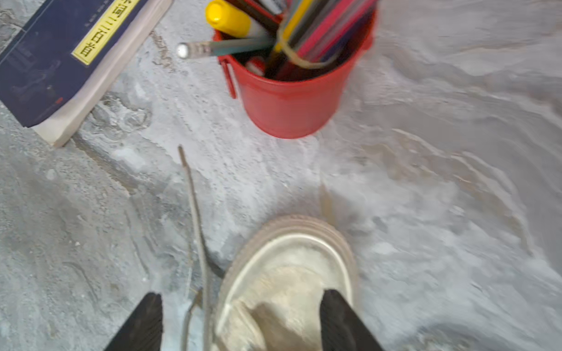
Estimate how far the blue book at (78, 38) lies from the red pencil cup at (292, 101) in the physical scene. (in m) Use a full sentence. The distance of the red pencil cup at (292, 101) from the blue book at (78, 38) is about 0.250m.
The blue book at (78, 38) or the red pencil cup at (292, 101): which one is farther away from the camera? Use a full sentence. As for the blue book at (78, 38) and the red pencil cup at (292, 101), the farther away is the blue book.
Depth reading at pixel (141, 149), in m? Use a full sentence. Pixel (141, 149) has a depth from the camera of 0.284m.
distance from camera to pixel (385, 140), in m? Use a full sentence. As far as I can tell, pixel (385, 140) is 0.279m from the camera.
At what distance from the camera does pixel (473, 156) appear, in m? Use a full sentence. Pixel (473, 156) appears at a camera distance of 0.276m.
